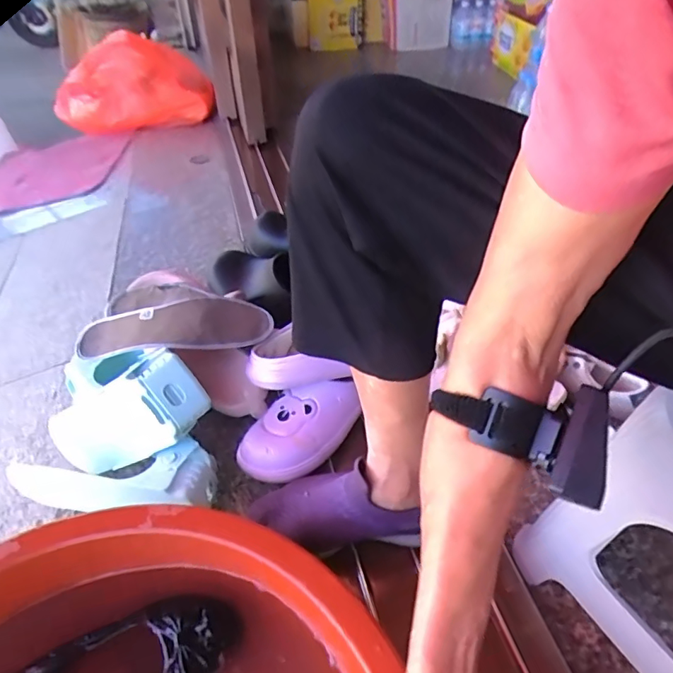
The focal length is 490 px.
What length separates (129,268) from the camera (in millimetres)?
1044

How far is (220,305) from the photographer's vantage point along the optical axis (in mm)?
661

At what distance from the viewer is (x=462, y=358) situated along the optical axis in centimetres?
30.6

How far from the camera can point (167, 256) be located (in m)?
1.103

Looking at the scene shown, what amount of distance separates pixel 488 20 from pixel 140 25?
1.629 m

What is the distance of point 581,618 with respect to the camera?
54.1 cm

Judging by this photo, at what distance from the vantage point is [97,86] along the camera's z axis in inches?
55.45

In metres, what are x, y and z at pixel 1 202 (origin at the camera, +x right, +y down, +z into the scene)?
(-0.907, -0.363, 1.321)

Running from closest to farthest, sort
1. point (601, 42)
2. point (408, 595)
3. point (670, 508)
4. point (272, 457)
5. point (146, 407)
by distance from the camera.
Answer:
point (601, 42) → point (670, 508) → point (146, 407) → point (272, 457) → point (408, 595)

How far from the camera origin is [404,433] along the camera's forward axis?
0.478 meters

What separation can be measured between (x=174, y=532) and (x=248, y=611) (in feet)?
0.346

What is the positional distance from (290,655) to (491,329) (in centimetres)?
36.1

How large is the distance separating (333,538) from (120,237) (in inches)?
32.86

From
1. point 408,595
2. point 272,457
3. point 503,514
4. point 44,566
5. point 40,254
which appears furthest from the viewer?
point 40,254

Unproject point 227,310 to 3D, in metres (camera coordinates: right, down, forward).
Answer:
(-0.146, -0.035, 0.658)

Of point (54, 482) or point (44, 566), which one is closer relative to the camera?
point (44, 566)

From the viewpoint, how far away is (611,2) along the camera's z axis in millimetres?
181

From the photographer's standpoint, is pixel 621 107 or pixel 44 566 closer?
pixel 621 107

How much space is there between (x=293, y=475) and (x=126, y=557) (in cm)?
20.7

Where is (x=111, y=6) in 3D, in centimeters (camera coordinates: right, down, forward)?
(-80.4, -118.0, 174.0)

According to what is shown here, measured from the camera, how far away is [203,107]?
159.1 centimetres

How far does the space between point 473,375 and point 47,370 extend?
2.608 feet

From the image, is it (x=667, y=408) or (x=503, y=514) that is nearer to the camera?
(x=503, y=514)
